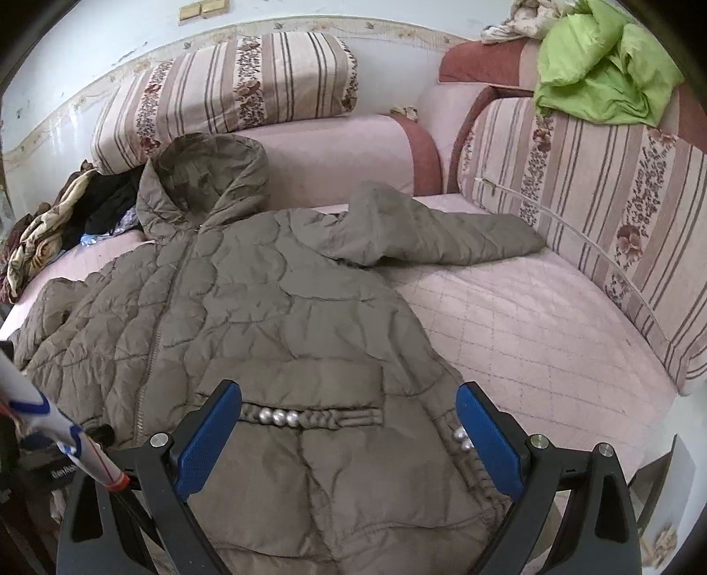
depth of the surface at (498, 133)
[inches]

19.0 in

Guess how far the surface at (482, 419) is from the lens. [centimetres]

8.3 cm

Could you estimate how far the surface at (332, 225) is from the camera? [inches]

15.0 in

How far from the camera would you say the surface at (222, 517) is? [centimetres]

10.7 cm

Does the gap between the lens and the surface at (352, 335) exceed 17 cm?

yep

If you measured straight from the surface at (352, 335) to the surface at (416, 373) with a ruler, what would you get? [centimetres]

6.0 cm

